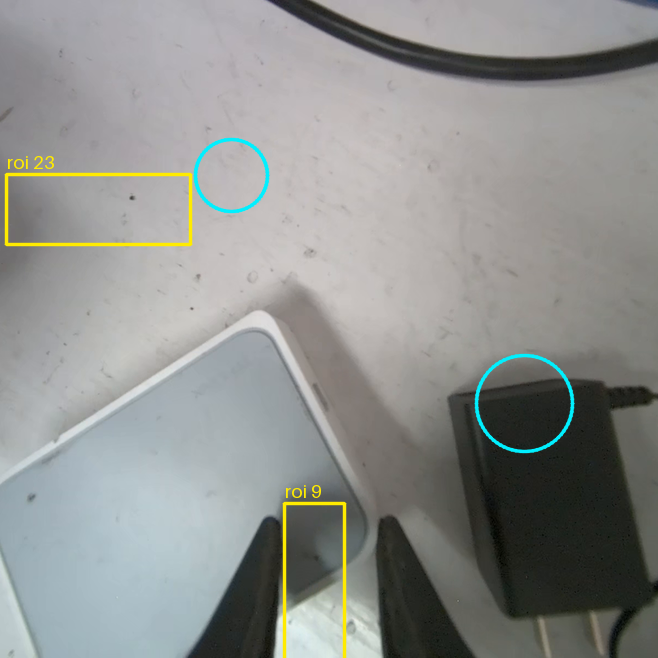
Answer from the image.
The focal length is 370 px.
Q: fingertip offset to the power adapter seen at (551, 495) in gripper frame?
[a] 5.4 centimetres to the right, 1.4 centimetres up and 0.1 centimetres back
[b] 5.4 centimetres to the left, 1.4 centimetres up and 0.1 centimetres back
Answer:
[a] 5.4 centimetres to the right, 1.4 centimetres up and 0.1 centimetres back
